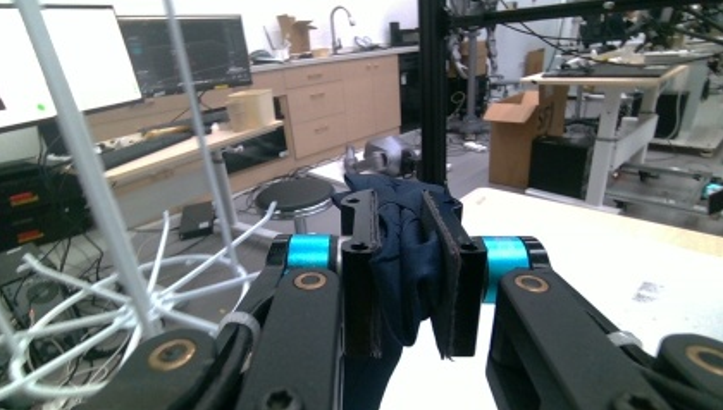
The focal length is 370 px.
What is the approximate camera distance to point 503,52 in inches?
184.49

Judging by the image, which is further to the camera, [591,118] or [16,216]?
[591,118]

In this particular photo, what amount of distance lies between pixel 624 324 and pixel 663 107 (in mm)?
3197

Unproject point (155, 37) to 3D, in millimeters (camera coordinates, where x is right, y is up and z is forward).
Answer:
(-862, 702, 1552)

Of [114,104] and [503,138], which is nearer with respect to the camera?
[114,104]

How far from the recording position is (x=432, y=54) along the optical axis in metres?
1.40

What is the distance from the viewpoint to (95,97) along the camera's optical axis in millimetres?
1369

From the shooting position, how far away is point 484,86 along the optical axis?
368.8 cm

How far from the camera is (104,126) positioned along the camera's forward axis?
6.607 ft

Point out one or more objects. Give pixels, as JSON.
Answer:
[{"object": "dark blue bow tie", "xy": [401, 257]}]

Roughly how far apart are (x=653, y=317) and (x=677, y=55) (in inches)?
81.62

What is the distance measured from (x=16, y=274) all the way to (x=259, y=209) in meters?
0.81

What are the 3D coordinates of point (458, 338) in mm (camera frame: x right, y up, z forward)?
(21, -29, 82)

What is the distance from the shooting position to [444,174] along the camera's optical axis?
5.239 feet

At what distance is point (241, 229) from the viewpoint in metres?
2.01

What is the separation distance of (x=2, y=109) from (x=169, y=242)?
3.446 ft

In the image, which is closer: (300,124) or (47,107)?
(47,107)

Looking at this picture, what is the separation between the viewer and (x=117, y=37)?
1.40 m
